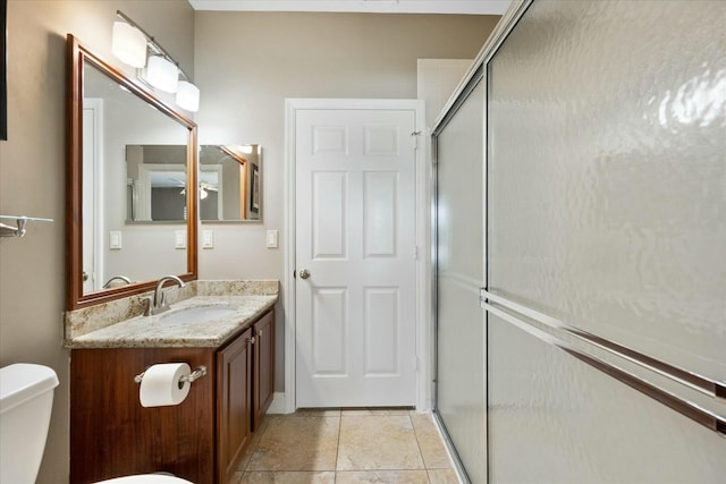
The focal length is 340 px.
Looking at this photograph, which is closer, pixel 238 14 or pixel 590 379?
pixel 590 379

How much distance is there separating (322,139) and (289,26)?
2.60 ft

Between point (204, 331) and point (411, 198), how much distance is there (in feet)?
4.79

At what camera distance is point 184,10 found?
209cm

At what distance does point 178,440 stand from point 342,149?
177 centimetres

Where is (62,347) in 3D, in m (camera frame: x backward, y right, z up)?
(-1.22, -1.08, -0.38)

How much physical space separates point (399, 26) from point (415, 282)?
5.66ft

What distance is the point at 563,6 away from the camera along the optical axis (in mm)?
800

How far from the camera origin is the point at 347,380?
2242mm

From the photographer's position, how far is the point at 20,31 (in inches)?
42.1

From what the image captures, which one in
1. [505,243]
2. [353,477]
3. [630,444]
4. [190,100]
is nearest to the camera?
[630,444]

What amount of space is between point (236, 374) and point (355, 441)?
0.84m

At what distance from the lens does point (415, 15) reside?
227 centimetres

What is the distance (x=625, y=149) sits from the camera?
2.01 ft

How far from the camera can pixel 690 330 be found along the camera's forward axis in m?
0.50

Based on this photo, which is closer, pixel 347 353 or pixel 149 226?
pixel 149 226

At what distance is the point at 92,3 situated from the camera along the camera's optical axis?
136 centimetres

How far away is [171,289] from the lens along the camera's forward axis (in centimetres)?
189

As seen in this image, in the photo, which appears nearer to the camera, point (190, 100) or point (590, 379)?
point (590, 379)

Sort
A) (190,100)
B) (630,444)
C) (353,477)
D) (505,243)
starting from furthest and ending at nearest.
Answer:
(190,100) → (353,477) → (505,243) → (630,444)

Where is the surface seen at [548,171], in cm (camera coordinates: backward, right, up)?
(-86, 47, 18)

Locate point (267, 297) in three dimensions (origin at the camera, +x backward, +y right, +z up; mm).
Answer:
(-2148, -611, -354)

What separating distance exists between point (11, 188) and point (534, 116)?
1577mm
